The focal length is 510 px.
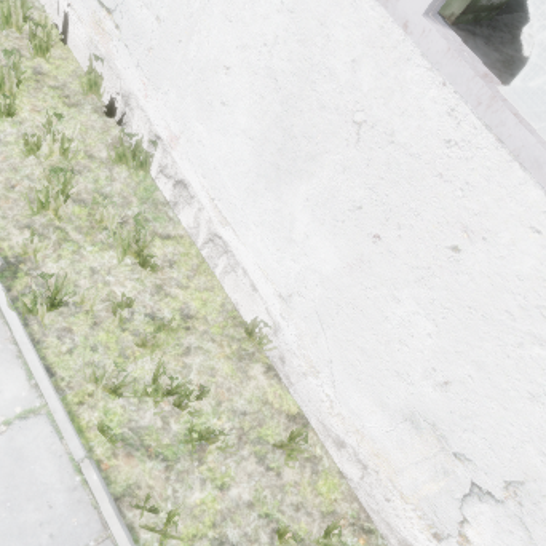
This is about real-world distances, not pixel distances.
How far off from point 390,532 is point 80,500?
238cm

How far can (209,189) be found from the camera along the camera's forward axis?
432 centimetres

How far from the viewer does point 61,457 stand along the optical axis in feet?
11.3

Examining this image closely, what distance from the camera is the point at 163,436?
3795 millimetres

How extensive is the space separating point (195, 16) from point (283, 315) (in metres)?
2.32

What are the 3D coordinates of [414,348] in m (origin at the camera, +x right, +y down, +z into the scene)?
(0.86, 0.47, 3.21)

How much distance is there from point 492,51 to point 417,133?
7784 millimetres

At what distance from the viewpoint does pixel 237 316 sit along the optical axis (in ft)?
15.1

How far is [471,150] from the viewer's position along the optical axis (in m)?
2.53

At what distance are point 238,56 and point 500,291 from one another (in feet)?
7.39

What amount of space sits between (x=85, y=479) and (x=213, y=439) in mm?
948

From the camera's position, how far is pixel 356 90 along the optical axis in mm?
2899

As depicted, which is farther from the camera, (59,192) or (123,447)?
(59,192)

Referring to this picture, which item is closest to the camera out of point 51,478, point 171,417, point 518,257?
point 518,257

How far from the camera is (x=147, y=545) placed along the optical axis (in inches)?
133

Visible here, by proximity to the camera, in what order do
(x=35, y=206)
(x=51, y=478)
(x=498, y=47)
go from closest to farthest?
(x=51, y=478) → (x=35, y=206) → (x=498, y=47)

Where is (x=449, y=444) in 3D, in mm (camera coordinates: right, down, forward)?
(1088, 1078, 3256)

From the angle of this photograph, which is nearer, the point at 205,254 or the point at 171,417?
the point at 171,417

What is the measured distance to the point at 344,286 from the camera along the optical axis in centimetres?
349

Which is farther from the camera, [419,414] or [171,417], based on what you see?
[171,417]

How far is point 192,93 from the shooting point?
405 centimetres

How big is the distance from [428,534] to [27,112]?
196 inches

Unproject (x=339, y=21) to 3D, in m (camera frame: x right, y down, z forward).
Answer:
(0.34, -1.35, 2.84)
